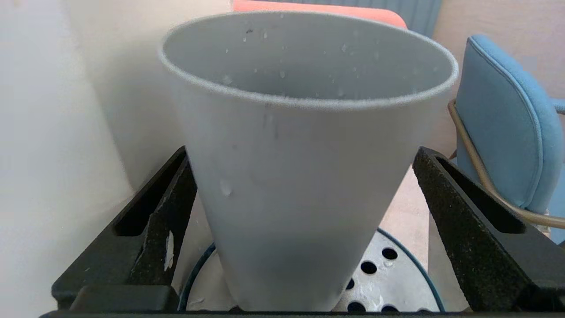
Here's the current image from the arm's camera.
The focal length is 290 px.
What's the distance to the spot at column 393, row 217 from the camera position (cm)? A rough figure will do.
26 cm
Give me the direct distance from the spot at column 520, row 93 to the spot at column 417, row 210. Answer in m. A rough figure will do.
0.47 m
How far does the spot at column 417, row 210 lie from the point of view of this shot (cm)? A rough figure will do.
27 cm
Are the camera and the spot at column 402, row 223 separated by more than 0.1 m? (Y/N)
Y
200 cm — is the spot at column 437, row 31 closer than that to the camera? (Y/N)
Y
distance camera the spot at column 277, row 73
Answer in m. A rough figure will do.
0.12 m
